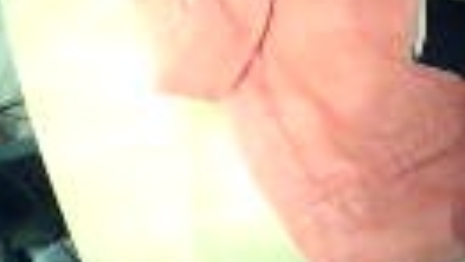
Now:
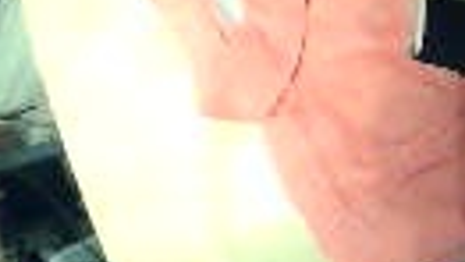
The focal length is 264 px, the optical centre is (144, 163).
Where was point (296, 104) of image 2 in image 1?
[261, 79]
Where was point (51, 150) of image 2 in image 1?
[35, 145]
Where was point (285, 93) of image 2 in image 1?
[249, 66]
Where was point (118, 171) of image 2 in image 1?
[85, 161]
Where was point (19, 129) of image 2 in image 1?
[5, 124]
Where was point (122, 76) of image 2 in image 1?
[87, 59]
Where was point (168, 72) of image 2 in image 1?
[131, 52]
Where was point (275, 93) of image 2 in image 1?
[238, 66]
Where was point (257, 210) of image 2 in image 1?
[225, 202]
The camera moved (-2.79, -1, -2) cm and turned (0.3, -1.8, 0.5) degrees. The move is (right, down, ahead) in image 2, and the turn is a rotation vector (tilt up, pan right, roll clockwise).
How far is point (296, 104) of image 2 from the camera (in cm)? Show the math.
Same point in image 1: (261, 79)
Lens distortion: too large to triangulate
Depth by eye: about 16.3 cm
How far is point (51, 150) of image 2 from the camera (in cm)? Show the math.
Same point in image 1: (35, 145)
Lens distortion: too large to triangulate
Depth by eye: about 117.5 cm
